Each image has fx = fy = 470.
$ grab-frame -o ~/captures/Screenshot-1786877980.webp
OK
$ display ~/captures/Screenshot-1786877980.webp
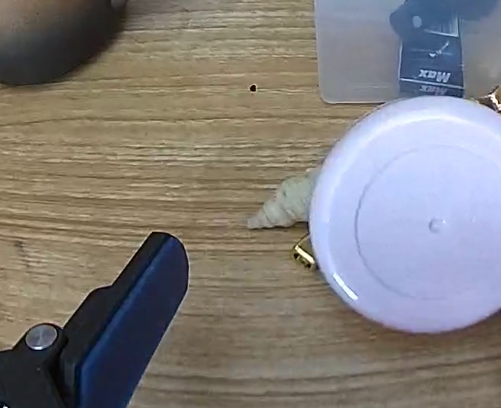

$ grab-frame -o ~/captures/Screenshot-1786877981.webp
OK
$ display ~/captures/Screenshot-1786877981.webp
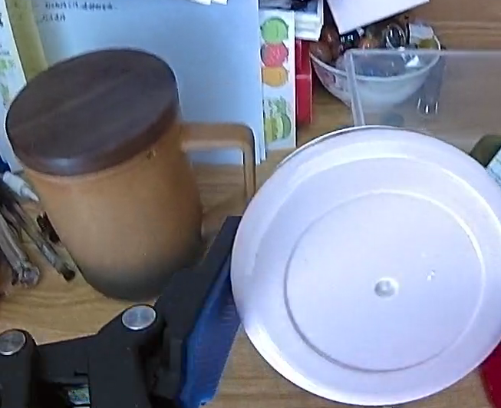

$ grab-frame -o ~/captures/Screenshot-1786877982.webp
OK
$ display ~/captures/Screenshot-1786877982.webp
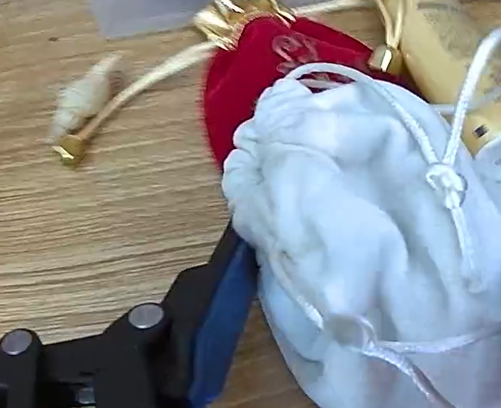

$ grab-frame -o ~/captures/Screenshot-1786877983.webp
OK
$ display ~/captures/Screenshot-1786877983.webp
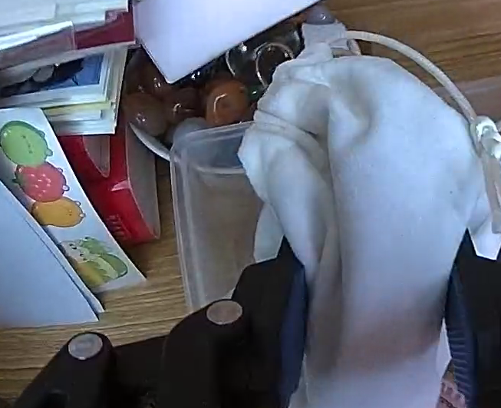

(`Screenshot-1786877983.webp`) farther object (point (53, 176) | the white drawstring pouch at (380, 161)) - Point (53, 176).
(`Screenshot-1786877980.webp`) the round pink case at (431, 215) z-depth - 10.4 cm.
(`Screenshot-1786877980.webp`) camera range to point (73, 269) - 15.9 cm.
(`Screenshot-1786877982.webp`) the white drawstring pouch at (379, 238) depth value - 9.4 cm.
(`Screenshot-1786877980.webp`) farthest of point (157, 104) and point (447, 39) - Point (157, 104).
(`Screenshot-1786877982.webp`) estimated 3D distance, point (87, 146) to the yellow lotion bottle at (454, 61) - 13.3 cm.
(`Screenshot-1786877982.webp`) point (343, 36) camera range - 16.2 cm.
